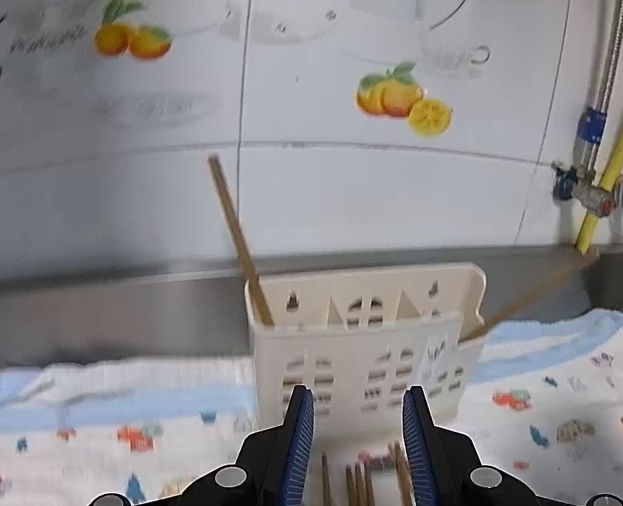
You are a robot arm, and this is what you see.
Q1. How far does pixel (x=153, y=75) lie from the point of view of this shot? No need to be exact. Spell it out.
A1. two hundred ninety-six millimetres

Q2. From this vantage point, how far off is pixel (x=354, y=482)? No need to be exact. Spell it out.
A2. two hundred ninety-six millimetres

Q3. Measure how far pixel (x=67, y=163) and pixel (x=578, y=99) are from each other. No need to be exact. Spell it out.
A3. five hundred thirty-nine millimetres

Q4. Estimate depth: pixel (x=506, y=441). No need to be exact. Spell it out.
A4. three hundred thirty-one millimetres

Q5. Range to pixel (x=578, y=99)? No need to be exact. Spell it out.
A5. three hundred eighty-nine millimetres

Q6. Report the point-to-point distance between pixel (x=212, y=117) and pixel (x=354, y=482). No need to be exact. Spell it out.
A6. three hundred twenty-two millimetres

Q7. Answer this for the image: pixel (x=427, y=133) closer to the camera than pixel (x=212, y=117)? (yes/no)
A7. no

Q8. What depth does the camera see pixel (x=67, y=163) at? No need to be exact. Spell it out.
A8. three hundred seven millimetres

